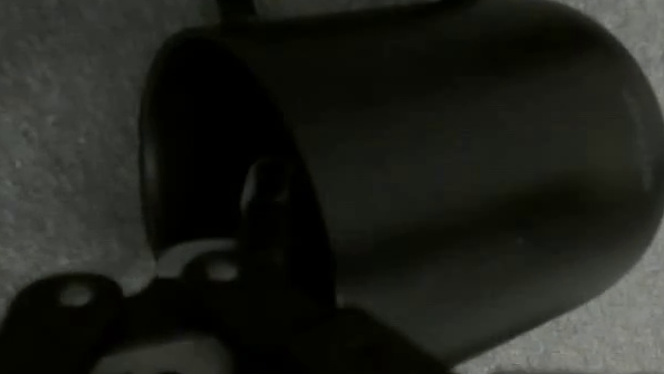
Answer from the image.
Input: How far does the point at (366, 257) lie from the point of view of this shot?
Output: I'd say 139 millimeters.
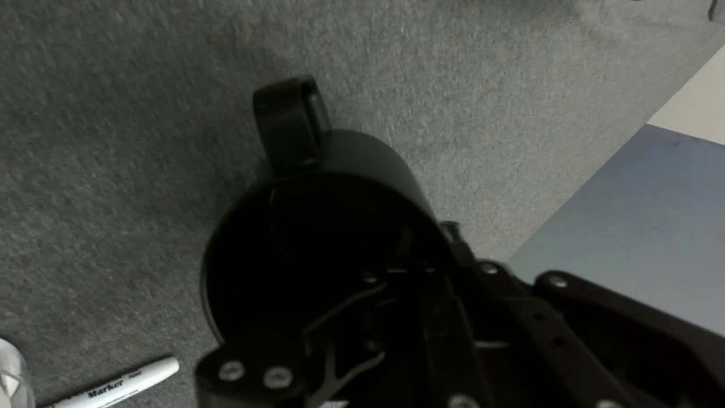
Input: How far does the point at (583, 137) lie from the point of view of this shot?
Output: I'd say 476 millimeters.
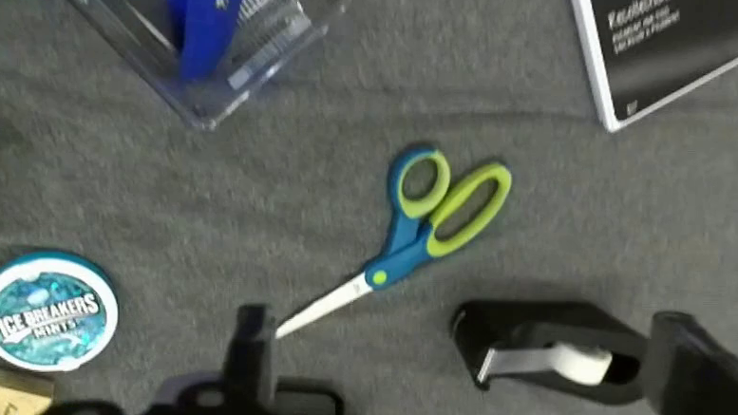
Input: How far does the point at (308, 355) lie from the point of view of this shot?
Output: I'd say 508 millimeters.
